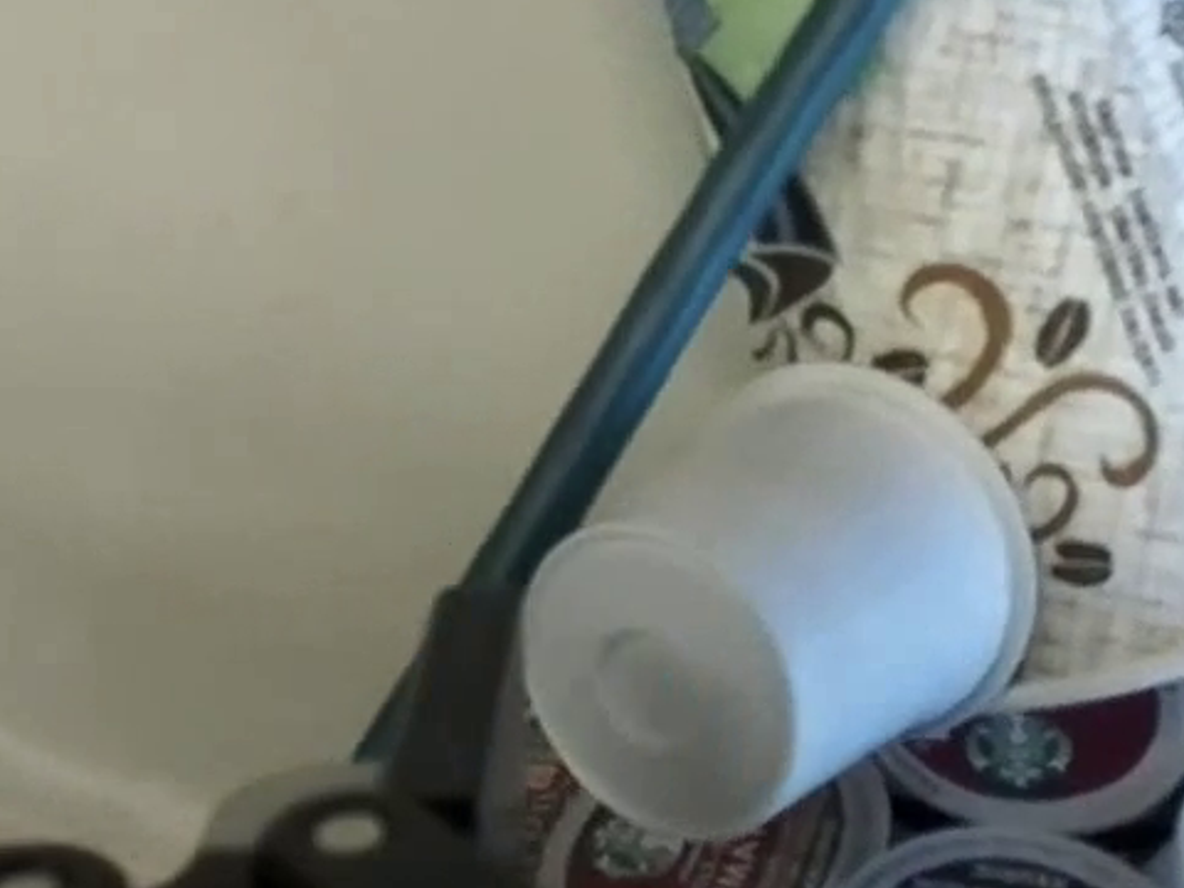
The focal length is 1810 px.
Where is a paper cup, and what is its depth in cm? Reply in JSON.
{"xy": [785, 615], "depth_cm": 18.6}
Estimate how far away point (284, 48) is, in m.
0.292
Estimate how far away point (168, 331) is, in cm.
32.1
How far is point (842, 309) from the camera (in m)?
0.222
